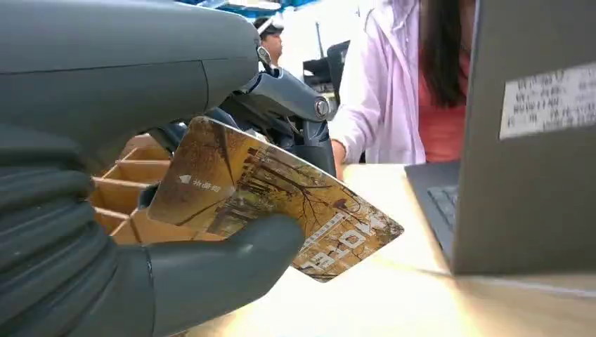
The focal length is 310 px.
depth from camera for pixel <589, 271> -> 0.225 meters.
